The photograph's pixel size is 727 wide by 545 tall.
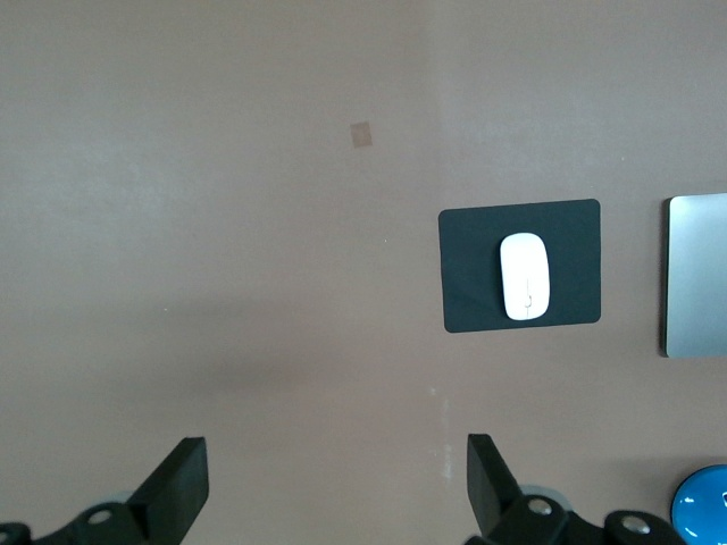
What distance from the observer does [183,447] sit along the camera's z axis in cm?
14.0

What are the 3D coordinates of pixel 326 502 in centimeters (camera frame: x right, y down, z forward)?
(-5.8, 32.1, 62.5)

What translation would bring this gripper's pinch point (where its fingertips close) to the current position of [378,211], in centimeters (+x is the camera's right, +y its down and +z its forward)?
(2.5, -14.6, 39.8)

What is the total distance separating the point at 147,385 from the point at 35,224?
0.845 ft

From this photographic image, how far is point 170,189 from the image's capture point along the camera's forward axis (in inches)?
22.16

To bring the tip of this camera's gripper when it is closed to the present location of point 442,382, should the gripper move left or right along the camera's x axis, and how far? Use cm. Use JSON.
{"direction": "right", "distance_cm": 11.2}

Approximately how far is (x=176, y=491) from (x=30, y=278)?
609 mm

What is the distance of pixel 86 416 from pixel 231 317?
0.26 meters

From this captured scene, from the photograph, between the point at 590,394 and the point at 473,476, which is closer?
the point at 473,476

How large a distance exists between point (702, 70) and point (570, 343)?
367 millimetres

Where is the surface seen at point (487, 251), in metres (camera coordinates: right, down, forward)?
(0.156, -0.033, 0.568)

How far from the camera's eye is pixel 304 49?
53.2 cm

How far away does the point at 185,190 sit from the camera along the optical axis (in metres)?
0.56

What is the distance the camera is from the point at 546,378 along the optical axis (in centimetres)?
59.2

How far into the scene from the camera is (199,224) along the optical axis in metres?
0.57

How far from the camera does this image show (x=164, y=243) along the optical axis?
574 mm

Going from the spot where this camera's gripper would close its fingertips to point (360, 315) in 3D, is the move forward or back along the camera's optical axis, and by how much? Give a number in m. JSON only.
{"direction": "forward", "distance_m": 0.419}

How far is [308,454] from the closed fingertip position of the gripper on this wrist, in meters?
0.49

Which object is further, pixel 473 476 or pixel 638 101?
pixel 638 101

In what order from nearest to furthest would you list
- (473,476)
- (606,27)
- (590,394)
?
(473,476) < (606,27) < (590,394)

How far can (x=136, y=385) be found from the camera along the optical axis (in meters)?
0.60

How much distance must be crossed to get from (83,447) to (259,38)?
1.991ft

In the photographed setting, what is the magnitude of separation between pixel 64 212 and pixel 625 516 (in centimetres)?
66.9

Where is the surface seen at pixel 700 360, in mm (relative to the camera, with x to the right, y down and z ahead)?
(446, 111, 584)

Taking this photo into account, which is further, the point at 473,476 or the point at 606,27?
the point at 606,27

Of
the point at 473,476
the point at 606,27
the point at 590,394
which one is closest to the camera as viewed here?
the point at 473,476

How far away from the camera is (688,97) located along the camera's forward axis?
0.53m
